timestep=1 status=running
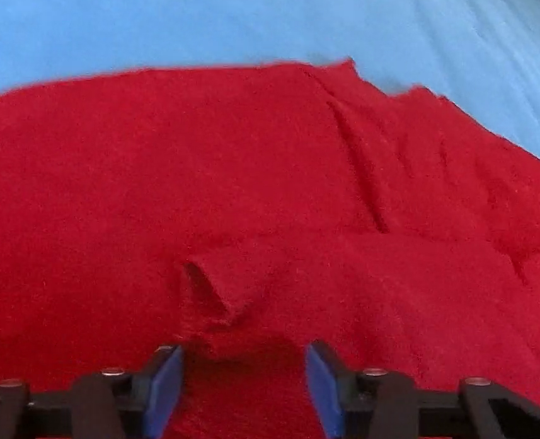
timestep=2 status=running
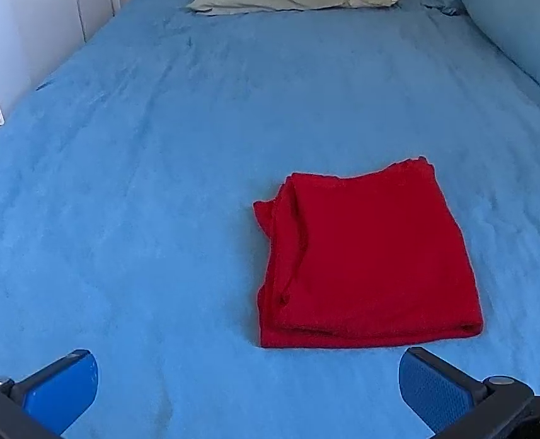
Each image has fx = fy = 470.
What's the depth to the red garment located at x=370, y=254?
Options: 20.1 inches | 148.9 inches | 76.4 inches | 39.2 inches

20.1 inches

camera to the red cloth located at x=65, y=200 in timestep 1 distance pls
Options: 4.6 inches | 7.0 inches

7.0 inches

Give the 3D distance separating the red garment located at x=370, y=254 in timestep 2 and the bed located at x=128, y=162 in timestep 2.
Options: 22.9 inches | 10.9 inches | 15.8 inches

15.8 inches

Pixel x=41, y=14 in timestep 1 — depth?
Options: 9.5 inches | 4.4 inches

9.5 inches

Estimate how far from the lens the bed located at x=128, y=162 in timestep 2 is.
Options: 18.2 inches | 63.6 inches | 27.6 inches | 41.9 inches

27.6 inches

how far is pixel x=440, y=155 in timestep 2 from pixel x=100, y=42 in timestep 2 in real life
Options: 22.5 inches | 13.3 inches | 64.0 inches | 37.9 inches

37.9 inches

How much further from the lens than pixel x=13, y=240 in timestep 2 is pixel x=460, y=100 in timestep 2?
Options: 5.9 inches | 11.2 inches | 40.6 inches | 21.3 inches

11.2 inches

